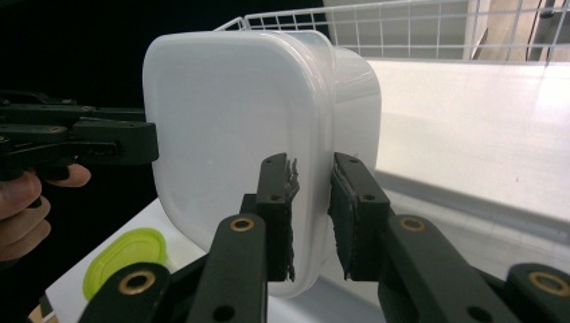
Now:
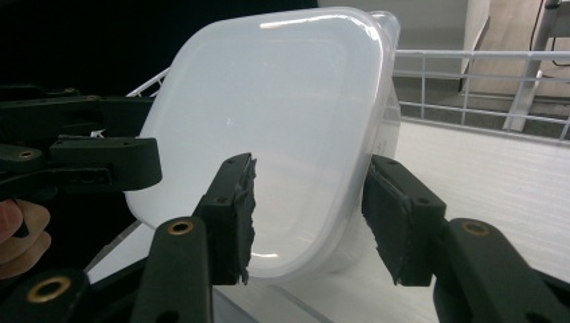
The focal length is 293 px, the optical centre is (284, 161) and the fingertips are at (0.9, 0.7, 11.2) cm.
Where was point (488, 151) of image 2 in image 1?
[485, 81]
